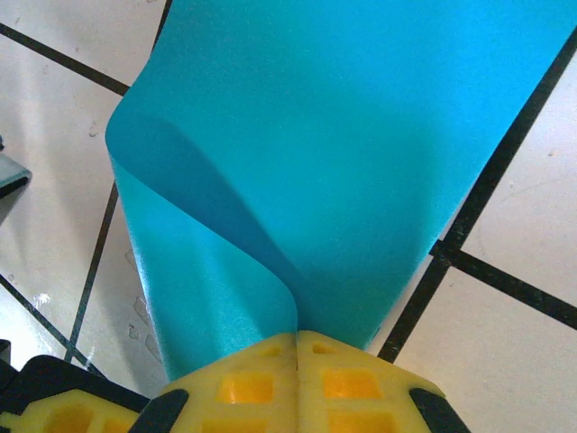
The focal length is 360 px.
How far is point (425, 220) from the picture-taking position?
7.7 cm

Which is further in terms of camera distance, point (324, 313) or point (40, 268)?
point (40, 268)

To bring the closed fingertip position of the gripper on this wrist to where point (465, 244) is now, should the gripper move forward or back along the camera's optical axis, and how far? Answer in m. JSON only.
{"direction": "back", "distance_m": 0.017}

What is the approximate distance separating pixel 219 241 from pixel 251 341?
2.8cm

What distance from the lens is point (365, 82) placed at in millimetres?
79

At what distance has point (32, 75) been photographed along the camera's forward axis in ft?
0.45

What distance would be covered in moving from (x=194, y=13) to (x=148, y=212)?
0.06 m

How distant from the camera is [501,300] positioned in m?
0.07

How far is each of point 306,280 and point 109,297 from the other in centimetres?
8.0

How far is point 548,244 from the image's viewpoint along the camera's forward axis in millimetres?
69

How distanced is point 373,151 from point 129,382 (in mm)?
115

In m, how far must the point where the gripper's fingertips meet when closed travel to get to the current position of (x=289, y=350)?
0.02

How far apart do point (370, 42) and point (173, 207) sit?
0.217 feet

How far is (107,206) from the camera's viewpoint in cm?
12.4

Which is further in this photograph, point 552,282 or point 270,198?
point 270,198

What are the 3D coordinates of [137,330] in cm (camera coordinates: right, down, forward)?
(-5.2, 3.8, 12.2)

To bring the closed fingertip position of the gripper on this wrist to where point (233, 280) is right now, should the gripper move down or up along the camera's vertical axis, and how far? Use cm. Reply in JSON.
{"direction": "up", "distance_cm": 1.8}

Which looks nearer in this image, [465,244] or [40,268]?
[465,244]

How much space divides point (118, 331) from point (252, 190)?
0.08 meters

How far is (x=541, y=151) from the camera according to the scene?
0.07 m

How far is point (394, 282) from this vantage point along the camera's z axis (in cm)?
8.1

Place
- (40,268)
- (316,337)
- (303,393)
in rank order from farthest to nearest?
(40,268), (316,337), (303,393)

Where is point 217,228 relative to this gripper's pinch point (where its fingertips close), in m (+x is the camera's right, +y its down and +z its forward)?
(-0.021, -0.032, 0.004)

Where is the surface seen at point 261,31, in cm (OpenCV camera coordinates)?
(-0.7, -4.8, 9.0)

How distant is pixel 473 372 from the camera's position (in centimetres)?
7.7

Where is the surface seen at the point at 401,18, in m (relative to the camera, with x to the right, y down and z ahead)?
(0.024, -0.043, 0.075)

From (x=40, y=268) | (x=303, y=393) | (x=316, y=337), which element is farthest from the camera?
(x=40, y=268)
